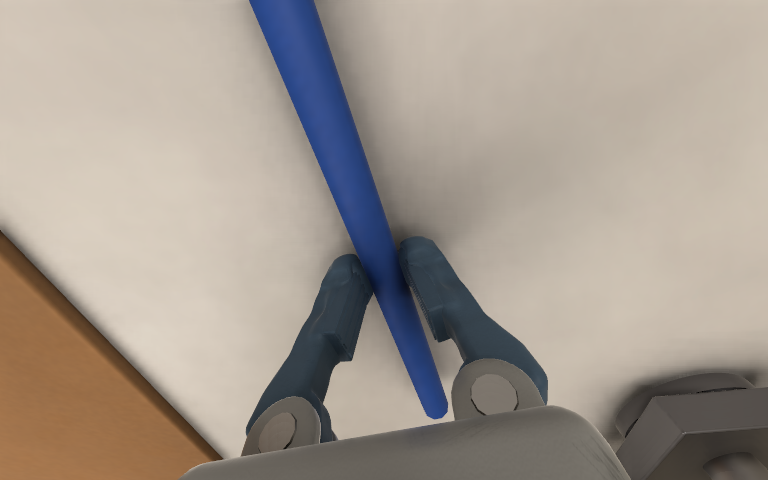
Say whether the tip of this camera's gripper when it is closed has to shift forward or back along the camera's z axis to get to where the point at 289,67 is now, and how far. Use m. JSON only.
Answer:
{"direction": "back", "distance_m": 0.050}

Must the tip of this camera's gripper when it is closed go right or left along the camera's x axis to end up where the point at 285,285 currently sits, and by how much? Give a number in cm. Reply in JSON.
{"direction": "left", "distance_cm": 5.2}

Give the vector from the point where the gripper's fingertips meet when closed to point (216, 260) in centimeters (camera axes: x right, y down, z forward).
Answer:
(-8.2, -0.2, 1.0)

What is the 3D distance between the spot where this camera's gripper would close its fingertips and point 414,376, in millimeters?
66

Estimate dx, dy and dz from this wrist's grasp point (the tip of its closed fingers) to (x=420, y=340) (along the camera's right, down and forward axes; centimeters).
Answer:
(1.7, 3.7, 1.0)

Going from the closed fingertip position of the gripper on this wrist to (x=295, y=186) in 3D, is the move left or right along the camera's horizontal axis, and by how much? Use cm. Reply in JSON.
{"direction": "left", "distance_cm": 3.8}

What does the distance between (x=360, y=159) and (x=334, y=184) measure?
12 mm

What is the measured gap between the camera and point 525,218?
0.406 feet

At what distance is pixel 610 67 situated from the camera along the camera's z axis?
0.094 m

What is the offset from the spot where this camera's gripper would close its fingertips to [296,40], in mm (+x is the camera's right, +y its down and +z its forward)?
(-23, -62, -53)

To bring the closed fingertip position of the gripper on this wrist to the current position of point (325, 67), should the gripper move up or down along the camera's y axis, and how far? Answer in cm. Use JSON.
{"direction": "up", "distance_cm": 5.9}

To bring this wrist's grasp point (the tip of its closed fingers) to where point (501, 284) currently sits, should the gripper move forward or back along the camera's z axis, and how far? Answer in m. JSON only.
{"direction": "forward", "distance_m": 0.021}

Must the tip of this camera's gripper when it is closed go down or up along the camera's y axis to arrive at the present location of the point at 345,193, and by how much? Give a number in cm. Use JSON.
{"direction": "up", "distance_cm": 2.7}

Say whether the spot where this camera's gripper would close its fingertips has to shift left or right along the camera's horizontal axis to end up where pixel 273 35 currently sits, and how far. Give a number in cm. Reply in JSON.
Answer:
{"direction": "left", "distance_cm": 2.9}

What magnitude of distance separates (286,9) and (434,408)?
0.188 metres

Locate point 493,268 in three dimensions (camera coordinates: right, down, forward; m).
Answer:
(0.055, 0.014, 0.138)

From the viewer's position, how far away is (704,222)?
4.97 inches

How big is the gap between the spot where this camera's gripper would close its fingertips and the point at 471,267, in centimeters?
4.6

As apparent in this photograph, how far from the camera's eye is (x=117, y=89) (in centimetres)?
9.5
